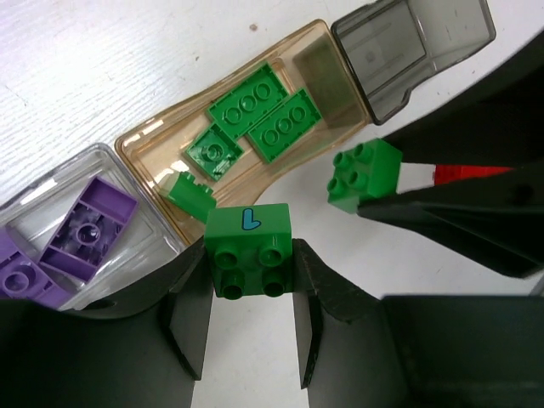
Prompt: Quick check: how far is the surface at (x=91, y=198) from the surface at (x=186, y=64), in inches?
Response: Roughly 4.9 in.

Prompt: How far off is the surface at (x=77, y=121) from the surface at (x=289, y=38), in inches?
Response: Roughly 6.0 in.

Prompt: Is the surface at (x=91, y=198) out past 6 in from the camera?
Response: Yep.

